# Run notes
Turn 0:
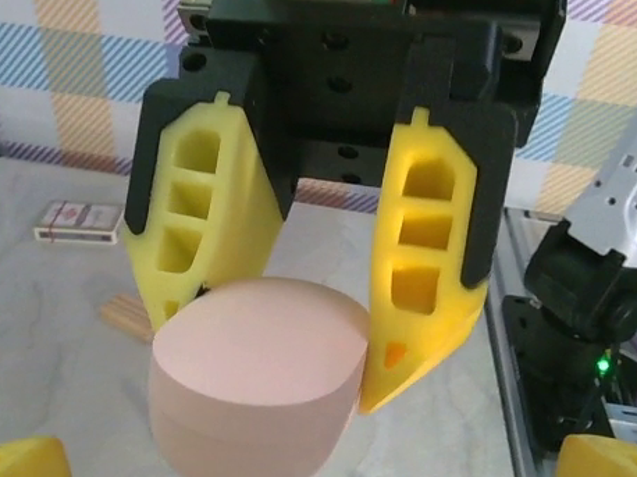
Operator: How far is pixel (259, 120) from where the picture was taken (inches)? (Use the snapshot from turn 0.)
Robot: Roughly 6 in
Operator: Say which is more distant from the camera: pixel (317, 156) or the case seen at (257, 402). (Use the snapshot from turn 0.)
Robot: Pixel (317, 156)
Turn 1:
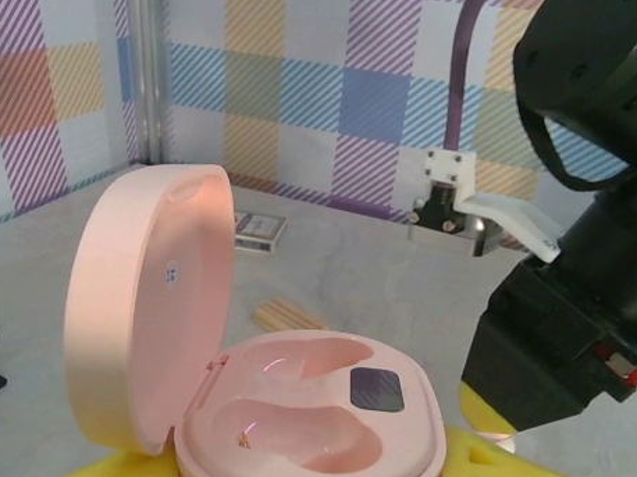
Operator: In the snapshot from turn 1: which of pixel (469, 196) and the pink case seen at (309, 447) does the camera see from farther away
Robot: Pixel (469, 196)
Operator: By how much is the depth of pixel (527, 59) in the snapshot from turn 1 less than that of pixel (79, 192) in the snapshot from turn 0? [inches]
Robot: 19 in
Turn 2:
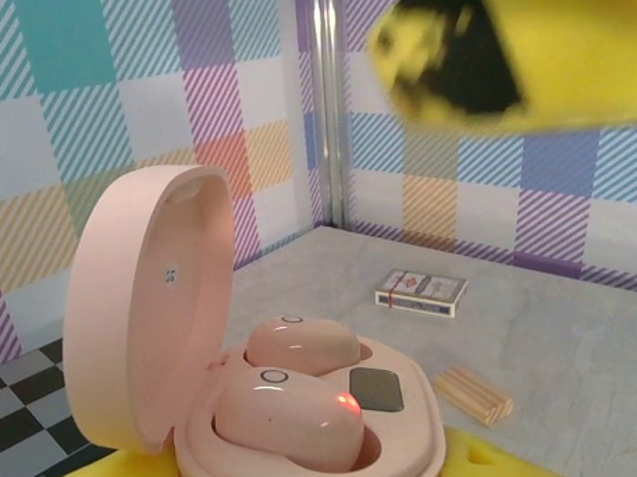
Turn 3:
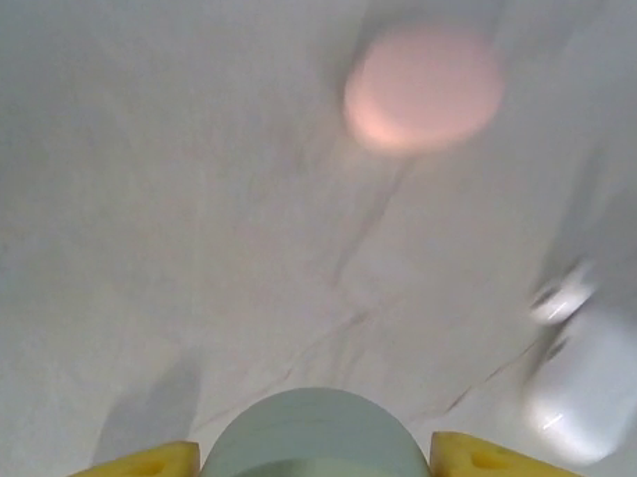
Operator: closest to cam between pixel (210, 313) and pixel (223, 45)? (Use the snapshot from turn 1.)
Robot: Pixel (210, 313)
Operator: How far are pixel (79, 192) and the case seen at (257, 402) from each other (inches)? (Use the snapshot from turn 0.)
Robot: Roughly 27 in
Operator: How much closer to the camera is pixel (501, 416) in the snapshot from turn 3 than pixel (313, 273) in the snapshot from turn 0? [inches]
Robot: 15 in
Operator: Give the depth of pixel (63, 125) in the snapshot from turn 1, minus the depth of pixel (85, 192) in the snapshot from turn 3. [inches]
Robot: 20 in
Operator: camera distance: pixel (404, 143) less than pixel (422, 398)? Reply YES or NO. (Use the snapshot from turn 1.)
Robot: NO
